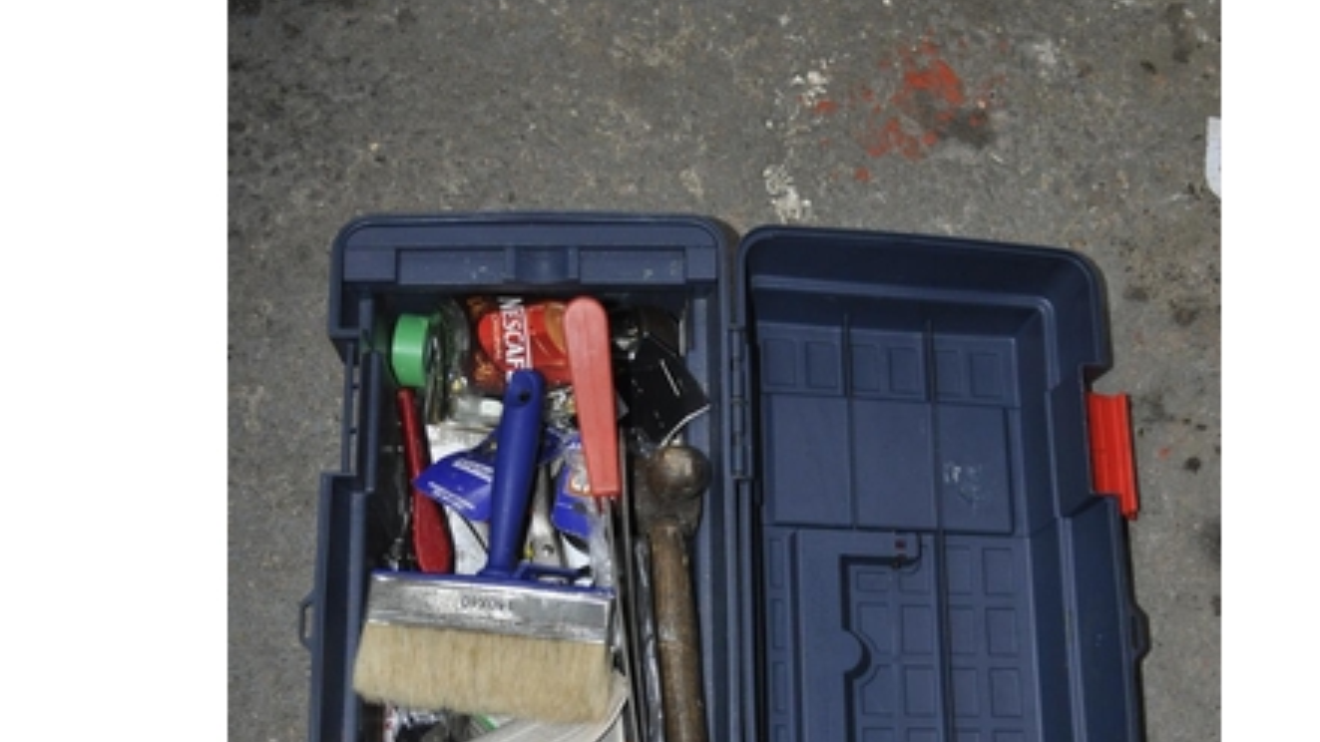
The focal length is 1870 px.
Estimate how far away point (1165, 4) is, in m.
1.321
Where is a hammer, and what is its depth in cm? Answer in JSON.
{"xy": [683, 695], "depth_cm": 107.4}
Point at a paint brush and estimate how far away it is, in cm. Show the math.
Pixel: (492, 611)
Edges: (468, 710), (540, 375)
Span in pixels = √((540 - 468)² + (710 - 375)²) = 343 px
True span ≈ 19.1 cm
Distance = focal length · true span / span in pixels = 1870 · 19.1 / 343 = 104.1 cm
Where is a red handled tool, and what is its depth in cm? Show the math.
Pixel: (423, 504)
Edges: (402, 387), (438, 569)
Span in pixels = √((438 - 402)² + (569 - 387)²) = 186 px
True span ≈ 11.1 cm
Distance = focal length · true span / span in pixels = 1870 · 11.1 / 186 = 111.6 cm
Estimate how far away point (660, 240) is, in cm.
108.6
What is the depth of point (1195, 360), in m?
1.263
